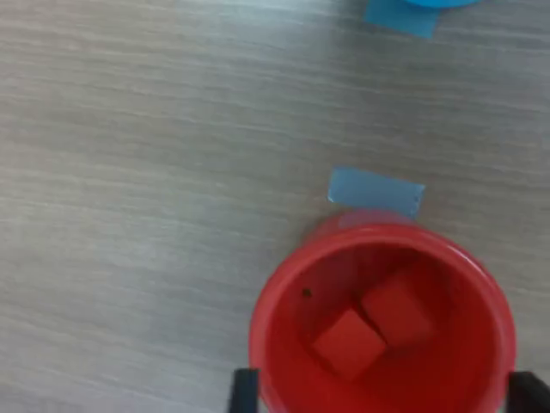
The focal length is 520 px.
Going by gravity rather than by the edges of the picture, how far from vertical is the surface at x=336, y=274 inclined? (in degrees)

~86°

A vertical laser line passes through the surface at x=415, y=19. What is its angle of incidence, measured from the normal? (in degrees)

~0°

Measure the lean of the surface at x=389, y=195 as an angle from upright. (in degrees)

~89°

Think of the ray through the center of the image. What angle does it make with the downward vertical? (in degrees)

~13°

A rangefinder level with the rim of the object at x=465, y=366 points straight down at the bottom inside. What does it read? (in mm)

~69 millimeters

